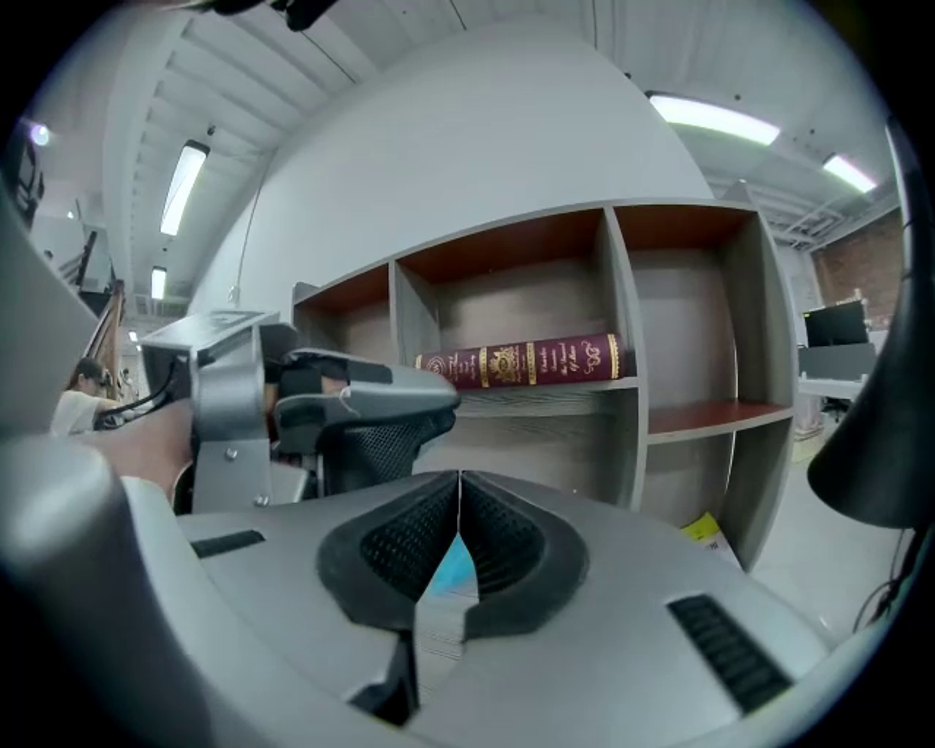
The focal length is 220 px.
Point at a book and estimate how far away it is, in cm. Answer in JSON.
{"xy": [520, 360], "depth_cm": 20.9}
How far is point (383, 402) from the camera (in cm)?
9.7
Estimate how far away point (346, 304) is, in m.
0.470
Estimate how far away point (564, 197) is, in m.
0.344
